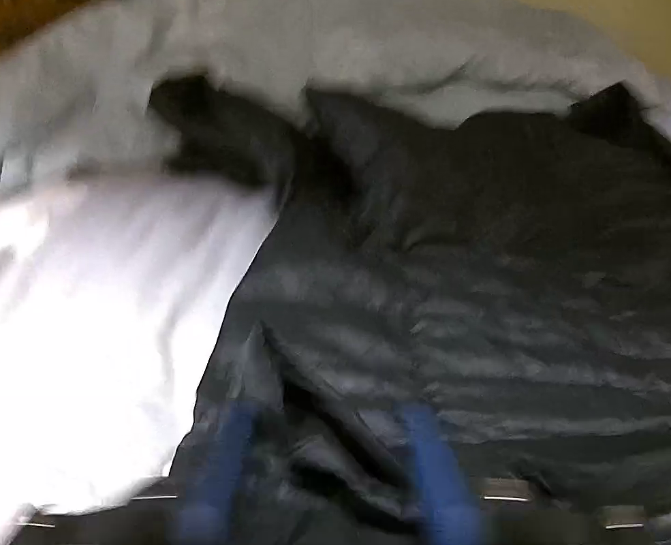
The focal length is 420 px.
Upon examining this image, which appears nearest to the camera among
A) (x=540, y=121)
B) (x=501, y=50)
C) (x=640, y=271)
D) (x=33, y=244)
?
(x=33, y=244)

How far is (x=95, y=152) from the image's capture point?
1.253 feet

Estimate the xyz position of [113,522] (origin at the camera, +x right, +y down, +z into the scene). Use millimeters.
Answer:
(-44, 48, 63)

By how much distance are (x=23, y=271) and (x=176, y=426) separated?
0.569 feet

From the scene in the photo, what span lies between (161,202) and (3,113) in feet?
0.81

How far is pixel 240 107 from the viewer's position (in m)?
0.36

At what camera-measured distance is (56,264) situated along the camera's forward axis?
23.9cm

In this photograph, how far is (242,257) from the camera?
0.28 m

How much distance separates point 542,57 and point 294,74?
1.302 ft

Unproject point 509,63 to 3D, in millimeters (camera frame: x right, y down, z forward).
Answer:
(262, -318, 536)

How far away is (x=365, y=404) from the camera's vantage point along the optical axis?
0.17 meters

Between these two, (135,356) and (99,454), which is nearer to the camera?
(99,454)

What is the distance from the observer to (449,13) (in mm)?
557

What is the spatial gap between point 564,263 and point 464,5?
536 mm

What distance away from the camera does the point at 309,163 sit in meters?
0.33

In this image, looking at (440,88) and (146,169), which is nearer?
(146,169)

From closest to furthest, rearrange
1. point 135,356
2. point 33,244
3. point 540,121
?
point 135,356, point 33,244, point 540,121

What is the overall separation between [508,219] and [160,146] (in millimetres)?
367

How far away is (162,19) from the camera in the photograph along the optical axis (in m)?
0.48

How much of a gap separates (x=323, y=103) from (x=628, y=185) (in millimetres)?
376

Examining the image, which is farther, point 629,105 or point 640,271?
point 629,105

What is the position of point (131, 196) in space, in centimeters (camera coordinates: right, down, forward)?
(-18.1, -7.0, 33.8)

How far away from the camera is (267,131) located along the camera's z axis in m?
0.33
